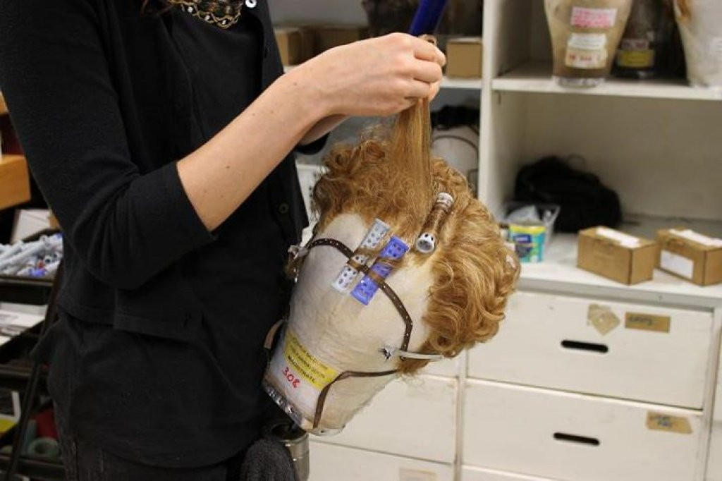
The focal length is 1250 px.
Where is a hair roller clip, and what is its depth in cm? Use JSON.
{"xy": [361, 258], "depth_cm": 134.3}
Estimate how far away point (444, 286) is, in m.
1.326
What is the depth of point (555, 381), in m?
2.295
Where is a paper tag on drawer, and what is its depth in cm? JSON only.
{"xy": [668, 423], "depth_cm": 222.7}
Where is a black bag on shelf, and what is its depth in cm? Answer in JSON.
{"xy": [568, 194], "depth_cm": 253.6}
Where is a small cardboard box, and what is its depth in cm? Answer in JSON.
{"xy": [617, 254], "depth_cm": 221.1}
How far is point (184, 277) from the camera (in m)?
1.343
